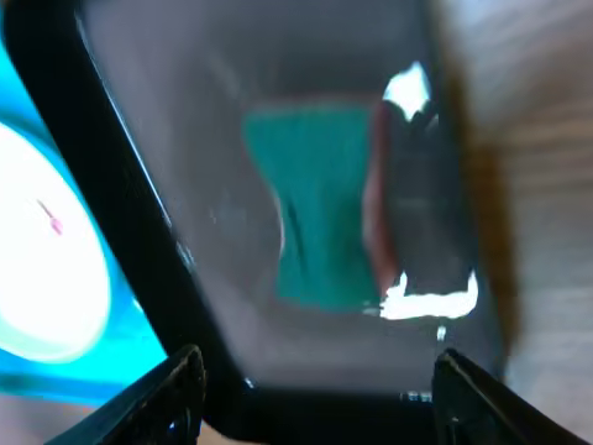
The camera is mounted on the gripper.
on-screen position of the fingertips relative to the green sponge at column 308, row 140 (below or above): Below.
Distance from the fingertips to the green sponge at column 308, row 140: 12.1cm.
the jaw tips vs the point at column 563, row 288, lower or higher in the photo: Lower.
